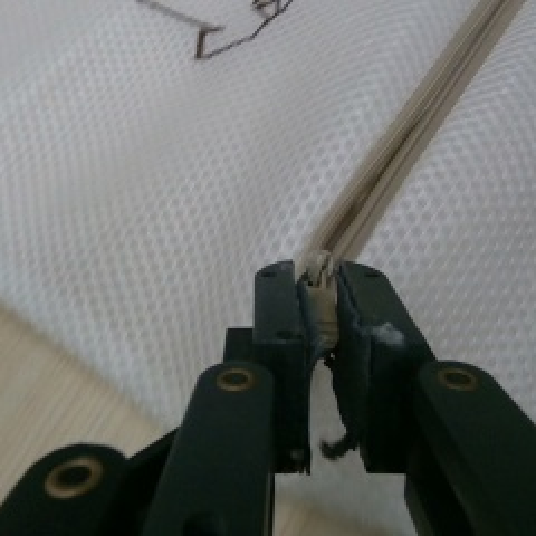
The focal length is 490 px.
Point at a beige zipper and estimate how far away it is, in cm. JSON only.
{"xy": [353, 215], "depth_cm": 14.8}
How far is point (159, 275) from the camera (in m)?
0.154
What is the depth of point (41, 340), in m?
0.150
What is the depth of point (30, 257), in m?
0.161
